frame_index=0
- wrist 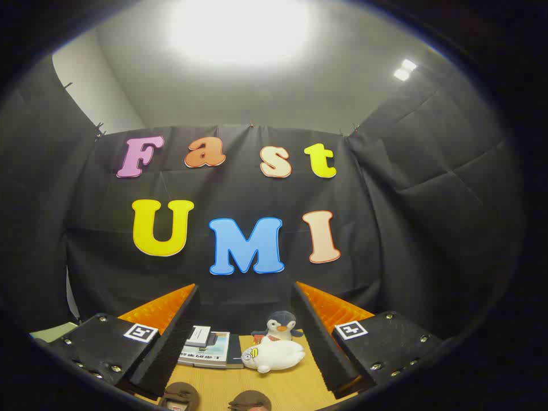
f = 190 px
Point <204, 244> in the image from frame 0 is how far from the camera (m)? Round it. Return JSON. {"answer_m": 0.80}
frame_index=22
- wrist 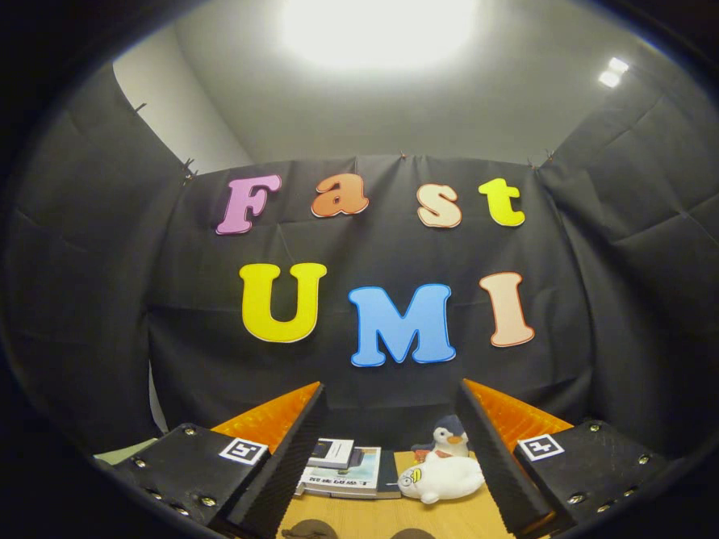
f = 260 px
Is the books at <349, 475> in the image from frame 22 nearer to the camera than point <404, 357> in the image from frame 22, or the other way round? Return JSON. {"answer": "books at <349, 475> in the image from frame 22"}
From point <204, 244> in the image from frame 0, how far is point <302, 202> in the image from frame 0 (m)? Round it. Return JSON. {"answer_m": 0.55}
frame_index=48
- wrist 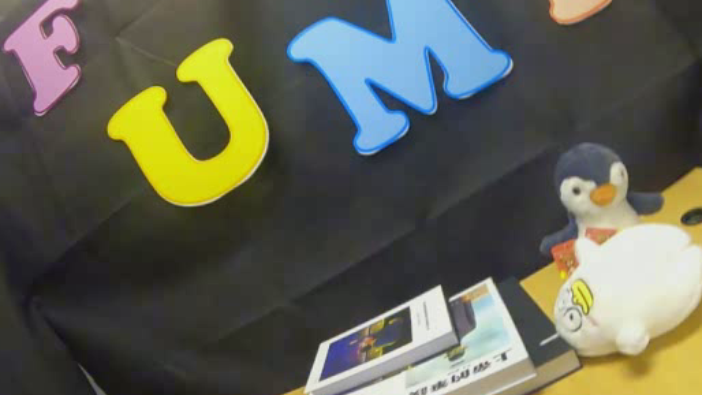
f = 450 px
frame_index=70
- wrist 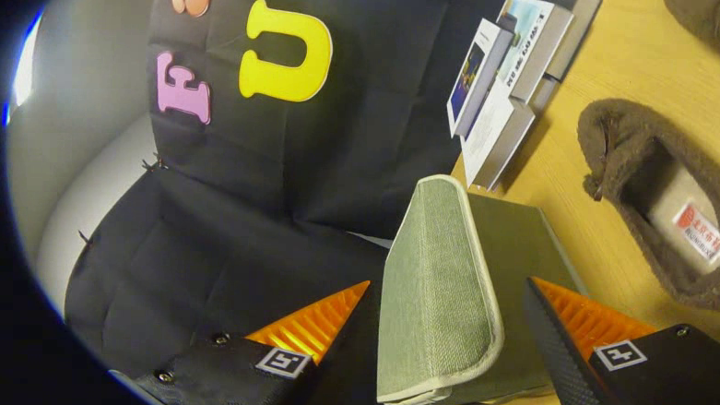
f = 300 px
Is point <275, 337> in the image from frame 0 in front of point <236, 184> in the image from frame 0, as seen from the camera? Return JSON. {"answer": true}
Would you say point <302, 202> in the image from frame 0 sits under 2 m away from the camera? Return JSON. {"answer": true}
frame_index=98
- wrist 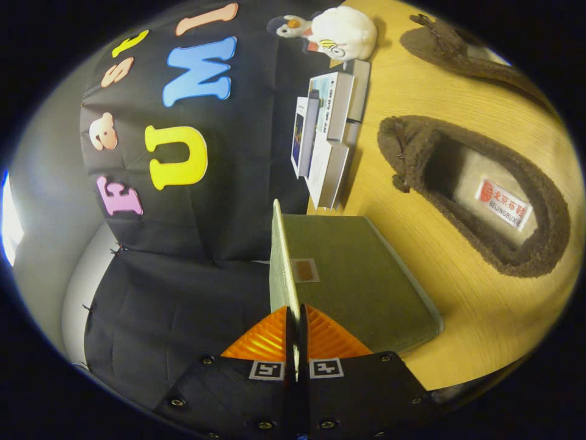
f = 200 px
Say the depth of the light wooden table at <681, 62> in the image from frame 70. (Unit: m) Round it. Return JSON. {"answer_m": 0.12}
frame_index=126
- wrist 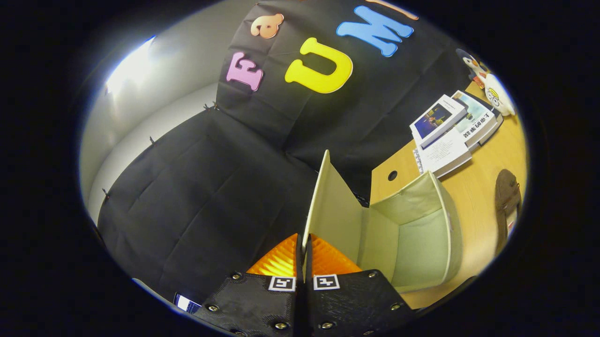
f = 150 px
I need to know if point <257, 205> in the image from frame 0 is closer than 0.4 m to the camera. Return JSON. {"answer": false}
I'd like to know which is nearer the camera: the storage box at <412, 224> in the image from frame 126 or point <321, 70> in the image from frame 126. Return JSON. {"answer": "storage box at <412, 224> in the image from frame 126"}
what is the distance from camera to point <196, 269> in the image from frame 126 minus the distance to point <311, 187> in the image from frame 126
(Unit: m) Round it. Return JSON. {"answer_m": -0.53}
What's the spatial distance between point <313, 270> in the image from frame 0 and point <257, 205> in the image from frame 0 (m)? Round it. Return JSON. {"answer_m": 0.46}
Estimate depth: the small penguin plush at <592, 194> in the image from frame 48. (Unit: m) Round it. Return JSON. {"answer_m": 0.51}
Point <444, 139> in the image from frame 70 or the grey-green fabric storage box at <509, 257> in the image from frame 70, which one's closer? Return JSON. {"answer": "grey-green fabric storage box at <509, 257> in the image from frame 70"}
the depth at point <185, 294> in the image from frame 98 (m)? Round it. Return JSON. {"answer_m": 0.81}
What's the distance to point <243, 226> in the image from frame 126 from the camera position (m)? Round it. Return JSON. {"answer_m": 0.65}
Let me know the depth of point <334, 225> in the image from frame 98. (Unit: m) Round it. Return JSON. {"answer_m": 0.29}
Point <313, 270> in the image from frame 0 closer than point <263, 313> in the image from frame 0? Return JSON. {"answer": false}
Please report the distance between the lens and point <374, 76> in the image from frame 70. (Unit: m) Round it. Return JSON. {"answer_m": 0.76}
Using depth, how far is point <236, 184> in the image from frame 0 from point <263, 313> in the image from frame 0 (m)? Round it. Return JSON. {"answer_m": 0.75}
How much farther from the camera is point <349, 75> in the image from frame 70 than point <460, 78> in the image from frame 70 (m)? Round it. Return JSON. {"answer_m": 0.23}
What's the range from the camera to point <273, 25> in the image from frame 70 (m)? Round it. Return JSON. {"answer_m": 0.71}
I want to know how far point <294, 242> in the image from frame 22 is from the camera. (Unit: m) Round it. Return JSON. {"answer_m": 1.00}
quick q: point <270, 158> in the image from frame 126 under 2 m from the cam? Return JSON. {"answer": true}
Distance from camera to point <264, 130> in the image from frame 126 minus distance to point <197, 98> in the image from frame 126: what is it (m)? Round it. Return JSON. {"answer_m": -0.63}
